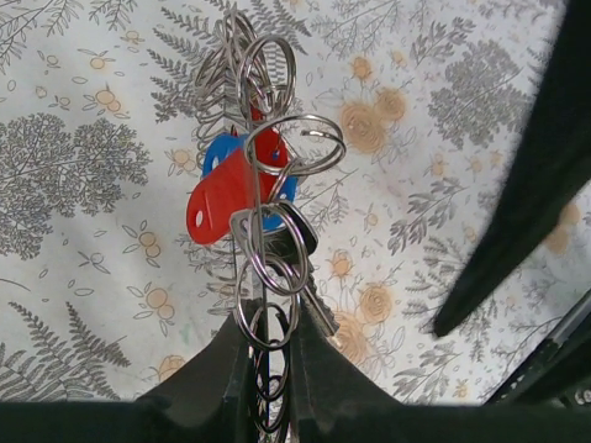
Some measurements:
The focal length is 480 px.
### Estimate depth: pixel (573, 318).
Somewhere near 44.0cm.

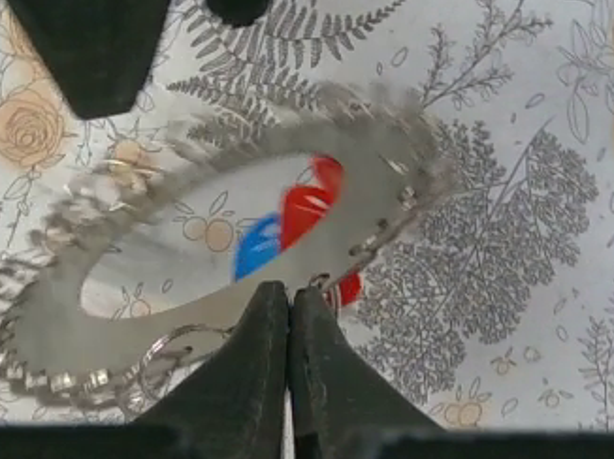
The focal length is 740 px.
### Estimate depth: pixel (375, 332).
Somewhere near 30.6cm.

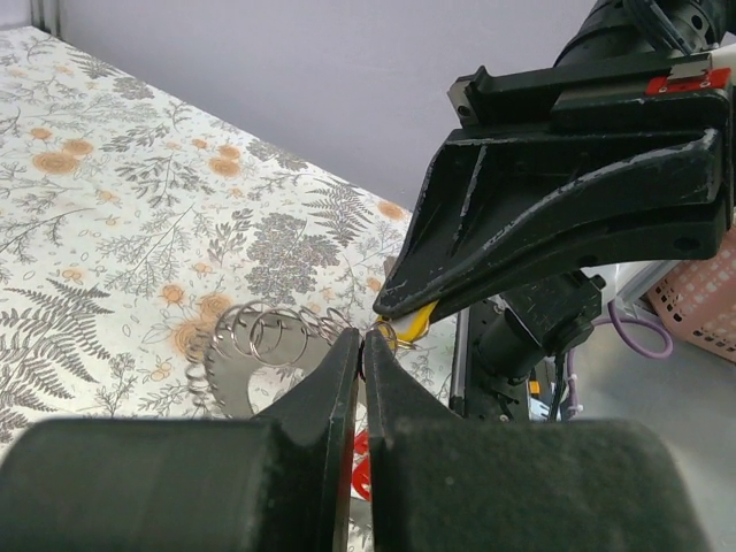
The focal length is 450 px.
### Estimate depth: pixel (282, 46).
Somewhere near 64.8cm.

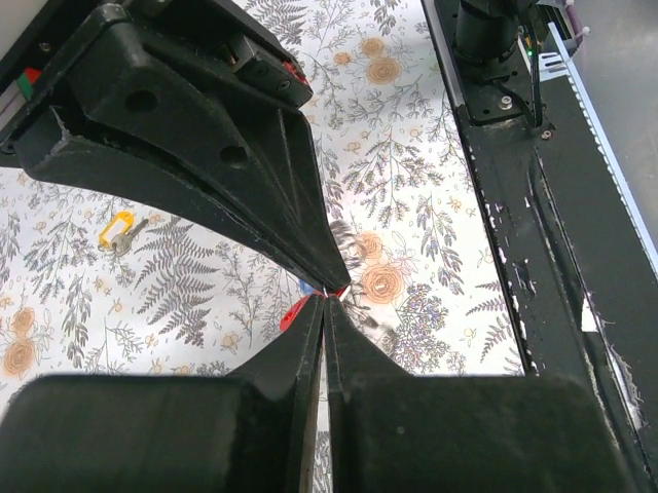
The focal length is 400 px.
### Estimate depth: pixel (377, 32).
Somewhere near 49.6cm.

